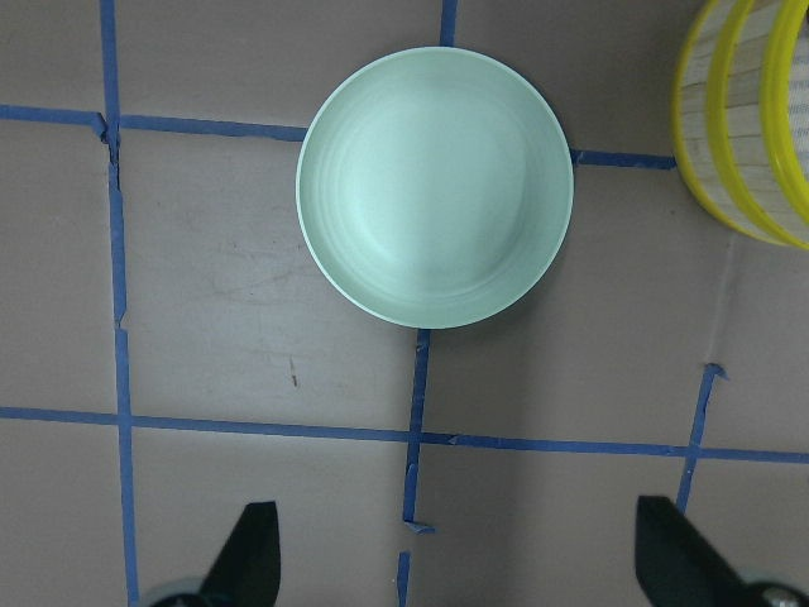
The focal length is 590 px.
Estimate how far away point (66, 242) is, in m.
0.449
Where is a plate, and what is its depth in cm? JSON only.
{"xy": [434, 190], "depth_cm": 44.3}
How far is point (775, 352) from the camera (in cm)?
48.6
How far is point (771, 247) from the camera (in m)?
0.463
